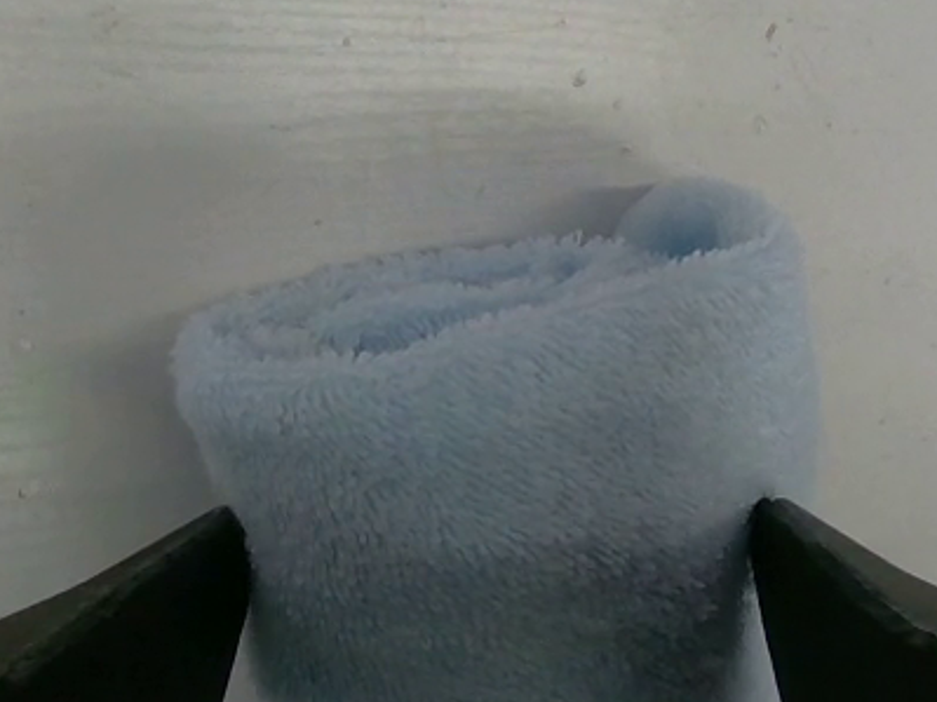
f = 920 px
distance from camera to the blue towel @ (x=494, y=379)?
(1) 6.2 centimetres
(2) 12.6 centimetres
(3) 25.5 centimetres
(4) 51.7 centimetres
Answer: (2)
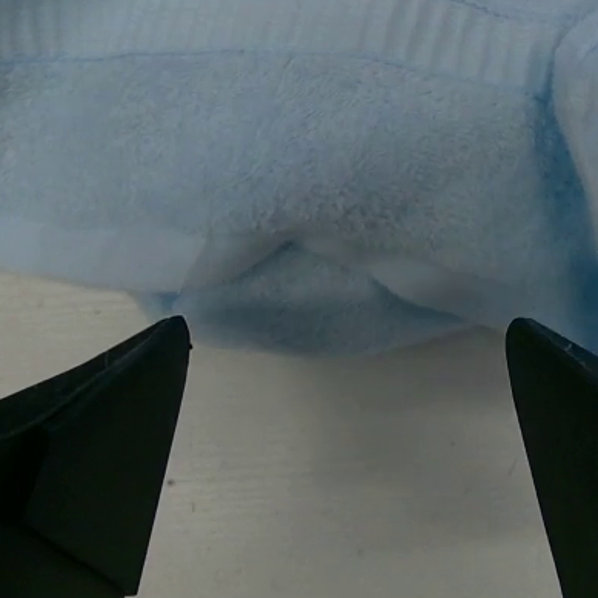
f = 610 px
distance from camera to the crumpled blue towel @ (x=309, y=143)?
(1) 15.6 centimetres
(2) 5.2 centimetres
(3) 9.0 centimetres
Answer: (1)
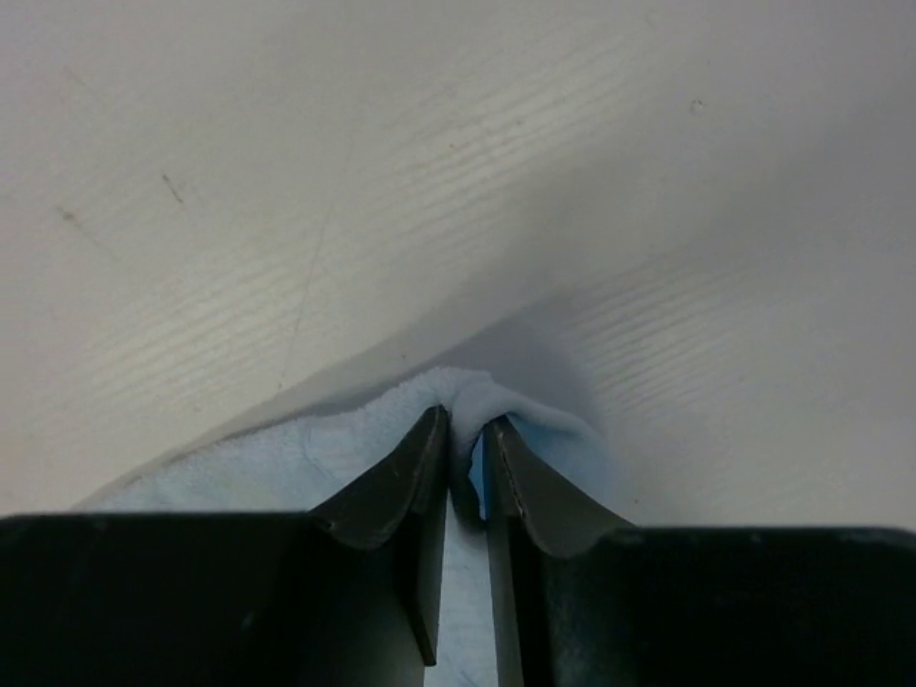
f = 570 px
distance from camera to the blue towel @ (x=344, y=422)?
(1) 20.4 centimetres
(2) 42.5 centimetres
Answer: (1)
